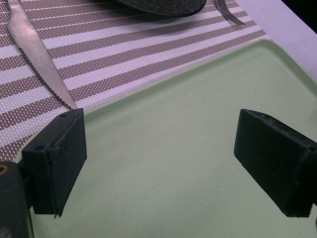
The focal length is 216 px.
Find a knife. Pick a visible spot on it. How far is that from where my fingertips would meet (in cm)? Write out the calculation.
Where the fingertips would meet: pixel (157, 123), depth ≈ 11.2 cm
Knife: pixel (40, 54), depth ≈ 17.6 cm
Ahead = object depth - fingertip depth = 17.6 - 11.2 = 6.4 cm
Right of the fingertips ≈ -9.1 cm
Down from the fingertips ≈ -5.5 cm
Straight-line distance = sqrt(ahead^2 + right^2 + down^2) = sqrt(6.4^2 + (-9.1)^2 + (-5.5)^2) = 12.4 cm
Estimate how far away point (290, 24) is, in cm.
41.2
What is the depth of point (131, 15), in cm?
24.9
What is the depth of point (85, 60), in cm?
19.4
